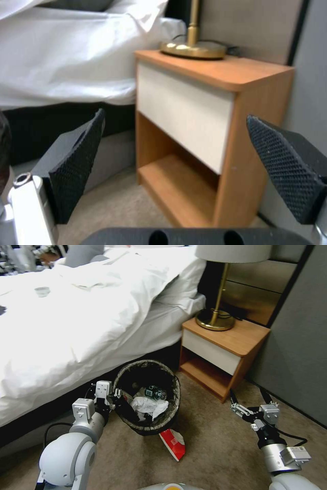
Of the wooden nightstand located at (190, 102) and the point at (271, 202), the one with the larger depth is the point at (271, 202).
Seen from the camera, the point at (101, 218) lies further off than the point at (207, 125) by about 22 cm.
From where the picture was taken, the point at (110, 115) is about 63 cm away.
The point at (75, 43) appears at a camera distance of 48 cm.
